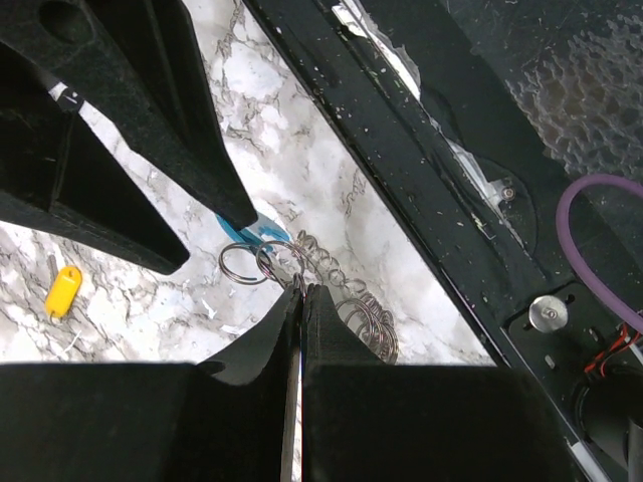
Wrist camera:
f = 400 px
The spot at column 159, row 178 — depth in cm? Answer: 34.7
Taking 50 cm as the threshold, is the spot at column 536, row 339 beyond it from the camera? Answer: No.
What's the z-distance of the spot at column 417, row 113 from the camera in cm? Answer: 32.5
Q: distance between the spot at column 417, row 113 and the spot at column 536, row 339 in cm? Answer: 20.7
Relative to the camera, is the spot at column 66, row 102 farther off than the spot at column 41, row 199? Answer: Yes.
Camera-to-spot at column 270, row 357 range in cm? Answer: 8.0
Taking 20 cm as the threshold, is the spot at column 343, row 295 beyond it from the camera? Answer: Yes.
